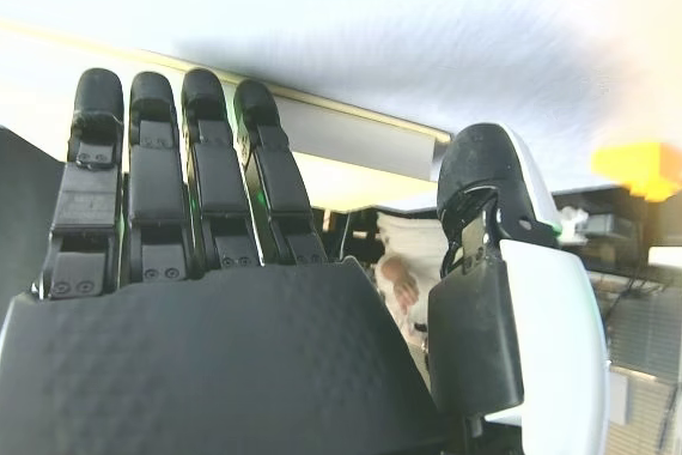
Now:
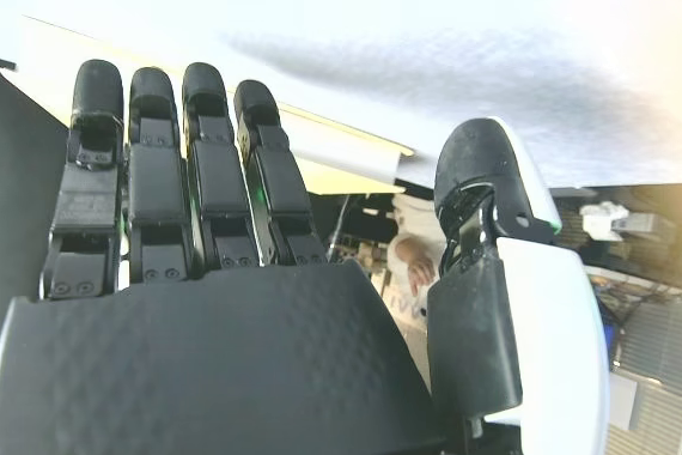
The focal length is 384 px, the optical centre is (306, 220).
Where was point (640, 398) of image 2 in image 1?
[632, 391]
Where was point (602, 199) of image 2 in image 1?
[562, 205]
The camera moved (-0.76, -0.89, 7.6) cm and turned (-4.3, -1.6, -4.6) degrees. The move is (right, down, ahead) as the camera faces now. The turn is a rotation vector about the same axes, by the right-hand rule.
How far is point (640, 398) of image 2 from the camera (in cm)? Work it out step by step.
Match in image 1: (632, 391)
Lens distortion: too large to triangulate
Depth by eye ≈ 164.4 cm
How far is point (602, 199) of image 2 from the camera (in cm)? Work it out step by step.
Match in image 1: (562, 205)
Lens distortion: too large to triangulate
Depth by eye ≈ 98.1 cm
